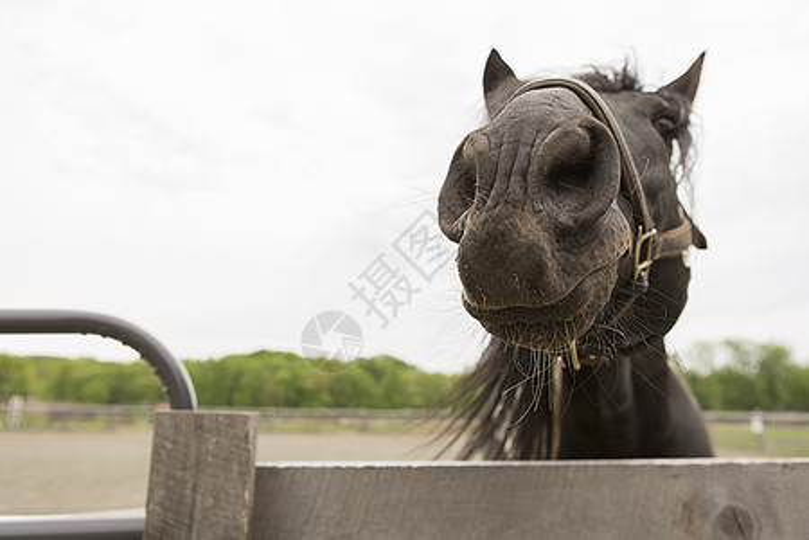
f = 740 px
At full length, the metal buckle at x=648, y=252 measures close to 6.4 centimeters.
